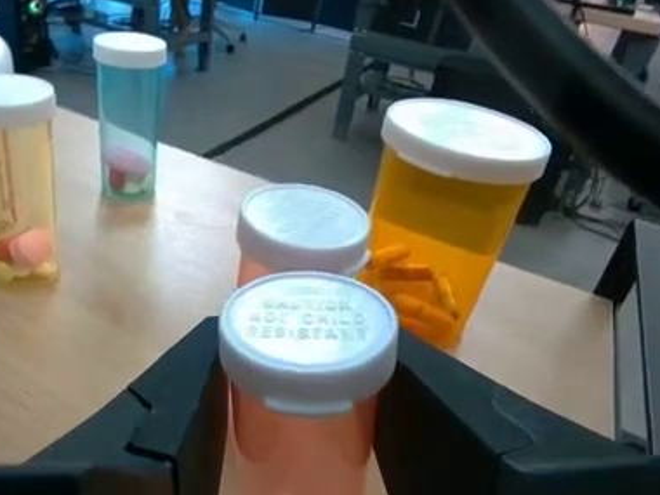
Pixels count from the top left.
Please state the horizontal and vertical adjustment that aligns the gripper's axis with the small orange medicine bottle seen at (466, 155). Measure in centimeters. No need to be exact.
It's 4 cm right and 3 cm up.
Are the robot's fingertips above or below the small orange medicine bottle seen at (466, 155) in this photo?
In the photo, the robot's fingertips are below the small orange medicine bottle seen at (466, 155).
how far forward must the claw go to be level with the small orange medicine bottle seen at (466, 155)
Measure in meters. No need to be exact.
About 0.04 m, forward only.
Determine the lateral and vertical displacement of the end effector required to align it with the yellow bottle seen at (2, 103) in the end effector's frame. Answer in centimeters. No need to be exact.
You'd move 7 cm left and 4 cm up.
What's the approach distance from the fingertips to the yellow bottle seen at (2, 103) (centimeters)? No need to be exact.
Approximately 5 cm.
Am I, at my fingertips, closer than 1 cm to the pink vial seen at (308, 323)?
No
